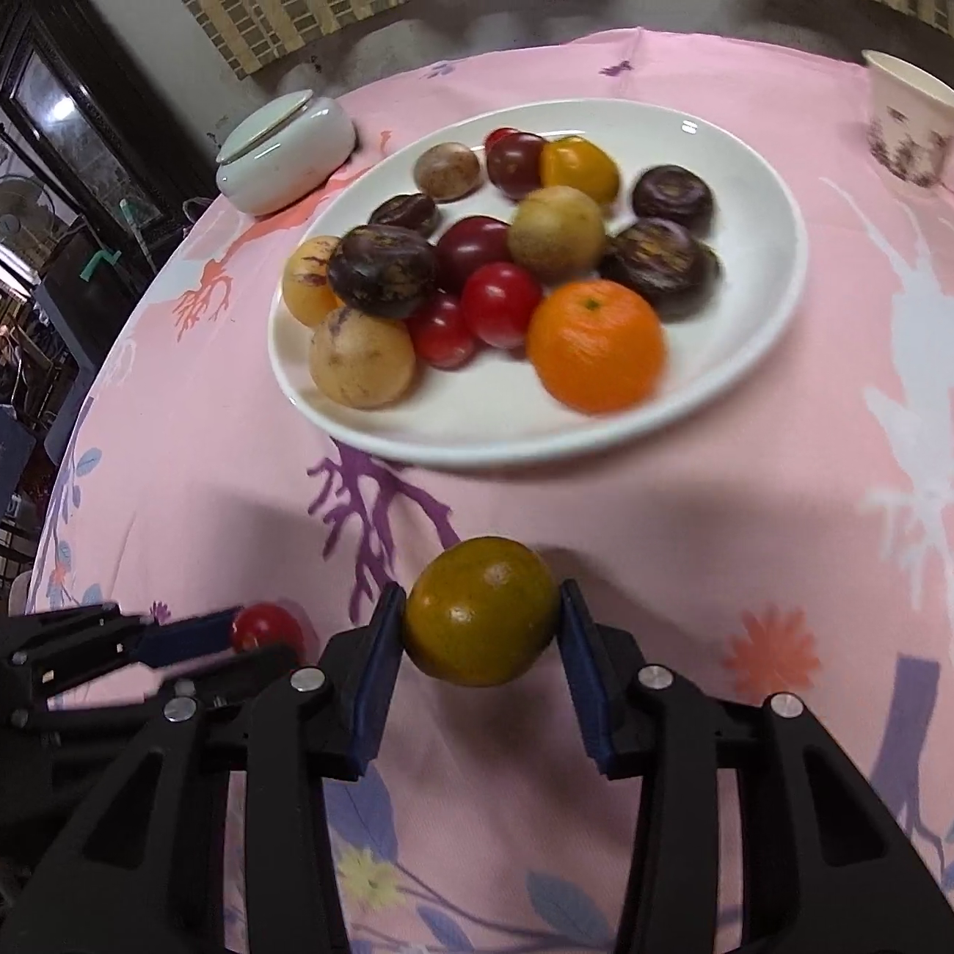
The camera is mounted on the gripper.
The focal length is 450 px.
The white ceramic jar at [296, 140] is not as close as the yellow-green fruit at [483, 607] to which side edge of the photo, right or left? Return JSON.
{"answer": "right"}
Treating the image as a 2D array with row 0 at the bottom, is the yellow-green fruit at [483, 607] in a higher-numbered row than the dark fruit at [381, 269]? Return JSON.
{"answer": "no"}
Along the camera's left-right direction, which way would the yellow-green fruit at [483, 607] have to move to get farther from the white ceramic jar: right or left? Return JSON.
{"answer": "right"}
Plotting raw top-origin pixel (x, y) centers on a standard y-up chart, which point sits nearer the chart's top, the dark fruit at [381, 269] or the yellow-green fruit at [483, 607]? Return JSON.
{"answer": "the yellow-green fruit"}
First claim: the white ceramic jar is not nearer the camera than the dark fruit at [381, 269]. Second claim: the dark fruit at [381, 269] is not nearer the camera than the white ceramic jar. Which is accurate, the second claim or the first claim? Return JSON.
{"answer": "the first claim"}
After exchanging the positions of the white ceramic jar and the yellow-green fruit at [483, 607], would the camera see the yellow-green fruit at [483, 607] as the more distant of the two? Return JSON.
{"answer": "yes"}
